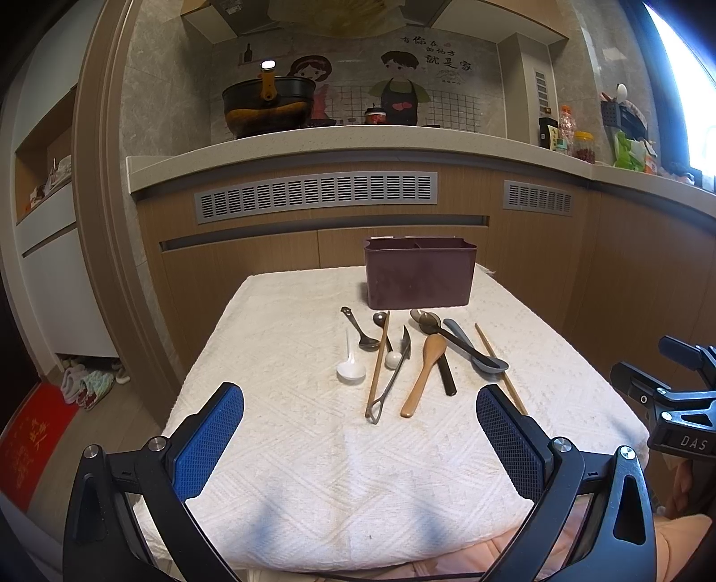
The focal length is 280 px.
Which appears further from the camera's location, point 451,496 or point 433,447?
point 433,447

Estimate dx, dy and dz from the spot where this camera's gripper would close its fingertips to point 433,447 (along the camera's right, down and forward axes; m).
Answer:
(0.068, 0.096, 0.087)

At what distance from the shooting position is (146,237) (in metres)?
0.57

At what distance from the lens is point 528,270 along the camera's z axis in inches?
27.84

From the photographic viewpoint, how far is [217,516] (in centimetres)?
15.0

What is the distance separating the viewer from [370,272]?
0.43 m

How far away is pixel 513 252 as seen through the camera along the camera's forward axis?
681 millimetres

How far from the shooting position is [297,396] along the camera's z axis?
0.29 m

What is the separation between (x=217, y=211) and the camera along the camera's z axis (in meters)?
0.57

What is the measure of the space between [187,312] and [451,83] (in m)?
1.38

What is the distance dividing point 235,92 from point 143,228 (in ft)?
1.53

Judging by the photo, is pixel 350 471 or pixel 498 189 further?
pixel 498 189

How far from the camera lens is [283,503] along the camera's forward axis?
0.17 metres

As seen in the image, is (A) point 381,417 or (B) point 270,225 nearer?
(A) point 381,417

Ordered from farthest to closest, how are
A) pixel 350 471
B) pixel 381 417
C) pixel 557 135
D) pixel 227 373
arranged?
pixel 557 135 → pixel 227 373 → pixel 381 417 → pixel 350 471

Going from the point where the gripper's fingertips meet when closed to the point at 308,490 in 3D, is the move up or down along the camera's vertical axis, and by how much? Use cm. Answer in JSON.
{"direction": "down", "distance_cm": 11.8}

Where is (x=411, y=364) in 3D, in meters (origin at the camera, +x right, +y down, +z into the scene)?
(0.066, 0.076, 0.331)

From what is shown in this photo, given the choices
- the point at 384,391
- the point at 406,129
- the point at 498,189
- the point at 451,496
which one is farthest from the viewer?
the point at 498,189

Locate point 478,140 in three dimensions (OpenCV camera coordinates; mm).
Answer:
(281, -383, 523)

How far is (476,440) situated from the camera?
217 millimetres

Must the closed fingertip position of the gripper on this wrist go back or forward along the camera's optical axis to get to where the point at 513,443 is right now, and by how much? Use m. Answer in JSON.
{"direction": "back", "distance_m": 0.057}

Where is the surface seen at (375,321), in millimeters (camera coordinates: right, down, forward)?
(26, 28, 421)

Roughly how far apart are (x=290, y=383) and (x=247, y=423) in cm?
7.4

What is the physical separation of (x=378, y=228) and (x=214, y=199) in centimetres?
40.7

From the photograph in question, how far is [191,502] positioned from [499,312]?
500 millimetres

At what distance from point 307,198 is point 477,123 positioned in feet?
3.18

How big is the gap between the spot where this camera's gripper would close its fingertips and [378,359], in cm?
20.9
